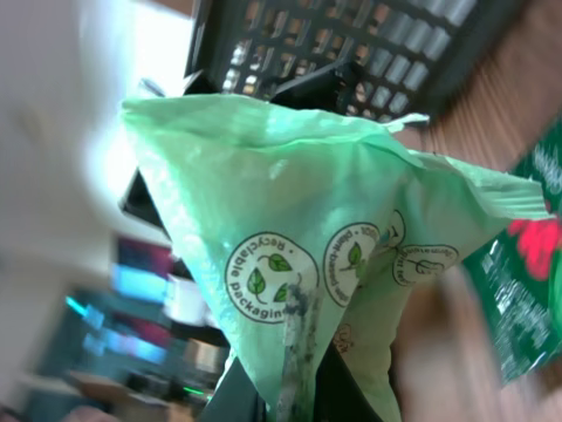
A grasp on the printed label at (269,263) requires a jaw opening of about 1.5 cm.
